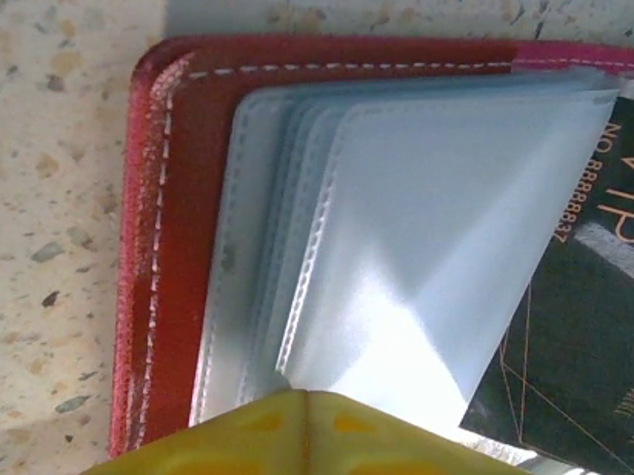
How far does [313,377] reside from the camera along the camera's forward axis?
90 mm

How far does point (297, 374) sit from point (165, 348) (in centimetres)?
2.1

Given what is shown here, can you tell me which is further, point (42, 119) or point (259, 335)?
point (259, 335)

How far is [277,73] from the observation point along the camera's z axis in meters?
0.07

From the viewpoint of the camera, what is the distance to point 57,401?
3.22 inches

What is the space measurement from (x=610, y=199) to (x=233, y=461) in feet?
0.26

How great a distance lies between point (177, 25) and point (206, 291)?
0.03 meters

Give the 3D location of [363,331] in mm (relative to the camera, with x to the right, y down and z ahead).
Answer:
(7, 14, 91)

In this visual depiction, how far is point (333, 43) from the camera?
6.8cm

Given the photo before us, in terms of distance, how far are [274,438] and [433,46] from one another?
0.177 ft

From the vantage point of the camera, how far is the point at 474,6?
0.08 metres

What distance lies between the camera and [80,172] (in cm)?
6.4

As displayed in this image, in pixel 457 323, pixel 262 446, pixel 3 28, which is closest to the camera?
pixel 3 28

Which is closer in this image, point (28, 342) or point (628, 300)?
point (28, 342)

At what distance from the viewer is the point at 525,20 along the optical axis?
0.09 m

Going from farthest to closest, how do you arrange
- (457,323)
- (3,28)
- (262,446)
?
(457,323) > (262,446) > (3,28)

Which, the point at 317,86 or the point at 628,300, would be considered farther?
the point at 628,300

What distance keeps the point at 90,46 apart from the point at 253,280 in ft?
0.11

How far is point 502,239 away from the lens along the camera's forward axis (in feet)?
0.33

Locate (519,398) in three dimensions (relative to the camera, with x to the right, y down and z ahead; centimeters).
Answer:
(4.4, 3.5, 13.3)

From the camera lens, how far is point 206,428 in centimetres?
7.7

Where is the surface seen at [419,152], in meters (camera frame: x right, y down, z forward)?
(0.013, -0.011, 0.075)
